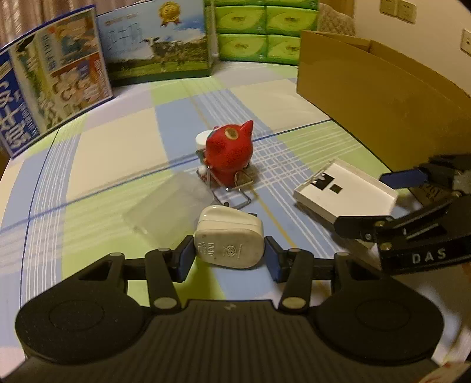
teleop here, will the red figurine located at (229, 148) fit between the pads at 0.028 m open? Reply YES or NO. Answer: NO
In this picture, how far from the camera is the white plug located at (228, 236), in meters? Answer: 0.139 m
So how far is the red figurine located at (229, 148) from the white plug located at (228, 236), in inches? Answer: 3.1 in
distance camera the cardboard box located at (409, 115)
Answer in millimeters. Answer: 178 mm
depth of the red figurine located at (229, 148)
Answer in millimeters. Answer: 185 mm
